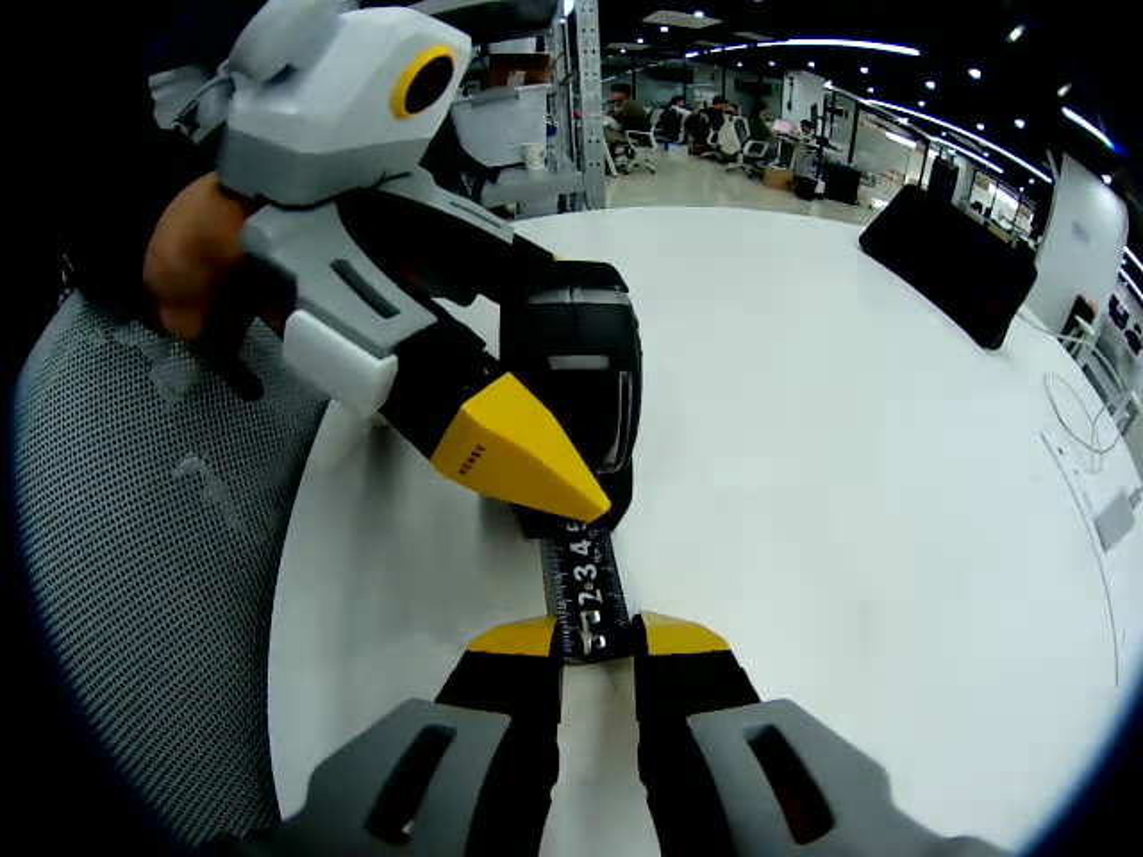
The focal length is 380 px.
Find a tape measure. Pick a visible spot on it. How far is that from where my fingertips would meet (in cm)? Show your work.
Where the fingertips would meet: pixel (596, 611), depth ≈ 12.5 cm
Tape measure: pixel (581, 572), depth ≈ 12.3 cm
Forward = object depth − fingertip depth = 12.3 − 12.5 = -0.2 cm
Right of the fingertips ≈ -0.5 cm
Down from the fingertips ≈ -1.6 cm
Total distance = √(forward² + right² + down²) = √((-0.2)² + (-0.5)² + (-1.6)²) = 1.7 cm
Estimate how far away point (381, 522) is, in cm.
15.6
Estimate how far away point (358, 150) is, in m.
0.079
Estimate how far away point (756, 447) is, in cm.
16.9
